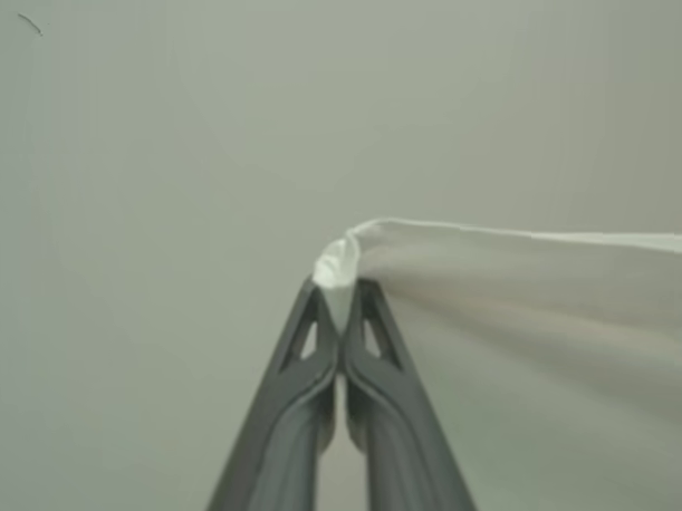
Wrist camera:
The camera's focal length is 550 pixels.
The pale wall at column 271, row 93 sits 362 mm from the camera.
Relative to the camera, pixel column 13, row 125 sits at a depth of 361 mm.
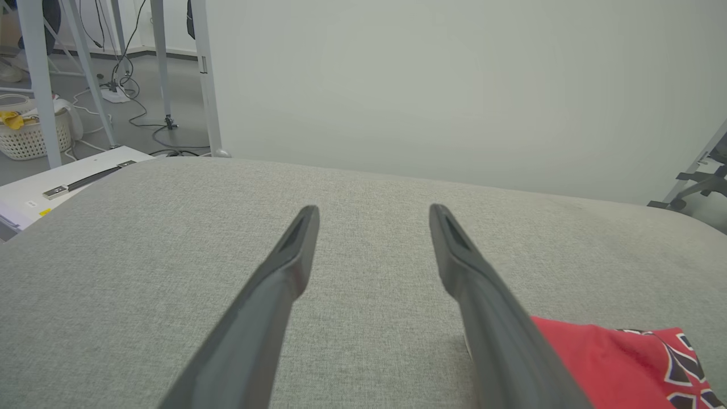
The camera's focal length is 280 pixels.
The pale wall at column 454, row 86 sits 518 mm from the camera.
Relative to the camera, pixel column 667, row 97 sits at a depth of 531 mm.
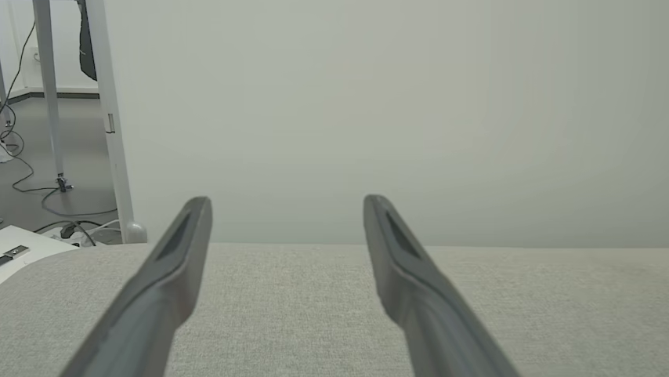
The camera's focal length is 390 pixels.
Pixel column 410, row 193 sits 612 mm from the camera.
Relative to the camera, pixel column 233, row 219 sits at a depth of 594 mm.
